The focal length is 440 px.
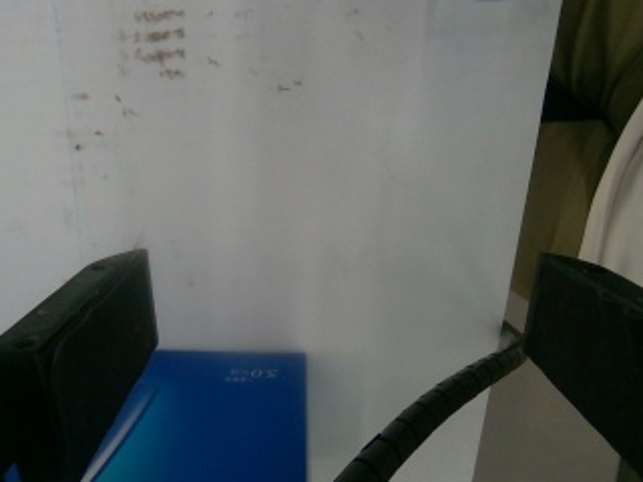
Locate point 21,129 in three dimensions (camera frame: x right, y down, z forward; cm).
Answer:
(-19.2, -7.1, 26.7)

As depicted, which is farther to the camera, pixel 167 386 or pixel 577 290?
pixel 167 386

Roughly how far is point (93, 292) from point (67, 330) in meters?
0.011

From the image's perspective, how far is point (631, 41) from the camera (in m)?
0.368

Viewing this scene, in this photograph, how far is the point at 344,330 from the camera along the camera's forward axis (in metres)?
0.314

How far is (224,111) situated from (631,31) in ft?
1.105

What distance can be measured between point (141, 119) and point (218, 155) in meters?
0.053

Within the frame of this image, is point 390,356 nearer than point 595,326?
No

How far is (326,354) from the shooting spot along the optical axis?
31.9cm

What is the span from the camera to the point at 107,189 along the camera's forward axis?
279 mm

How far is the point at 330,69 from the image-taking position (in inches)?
10.51

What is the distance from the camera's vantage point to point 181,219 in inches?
11.29

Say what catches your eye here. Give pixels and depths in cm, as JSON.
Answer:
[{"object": "blue box", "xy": [213, 412], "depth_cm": 24.7}]

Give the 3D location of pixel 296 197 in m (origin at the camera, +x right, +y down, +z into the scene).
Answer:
(-0.017, -0.028, 0.287)

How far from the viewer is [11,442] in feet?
0.196

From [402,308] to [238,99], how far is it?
179mm

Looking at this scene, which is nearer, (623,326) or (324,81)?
(623,326)

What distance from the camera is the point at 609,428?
76 millimetres
